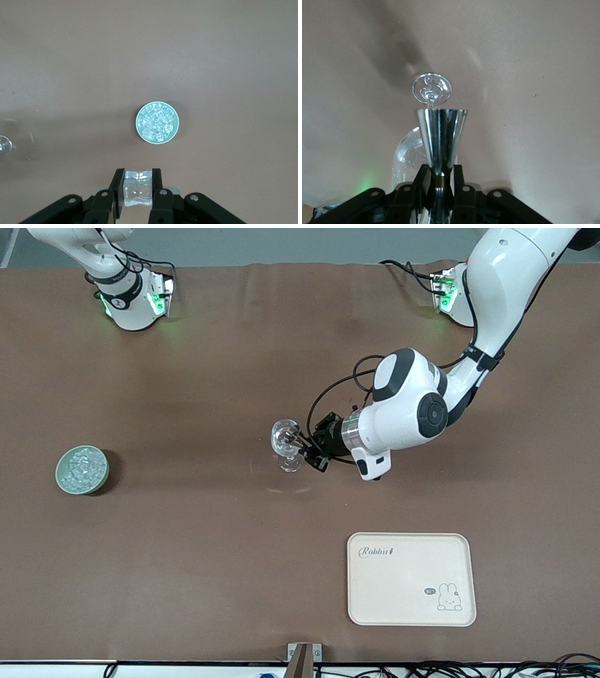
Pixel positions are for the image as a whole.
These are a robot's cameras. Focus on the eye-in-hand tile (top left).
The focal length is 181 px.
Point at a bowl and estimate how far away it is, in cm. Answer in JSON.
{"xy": [138, 123], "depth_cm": 57.1}
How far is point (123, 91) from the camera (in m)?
0.60
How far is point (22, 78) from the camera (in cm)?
59.5
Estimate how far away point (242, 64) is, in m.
0.59
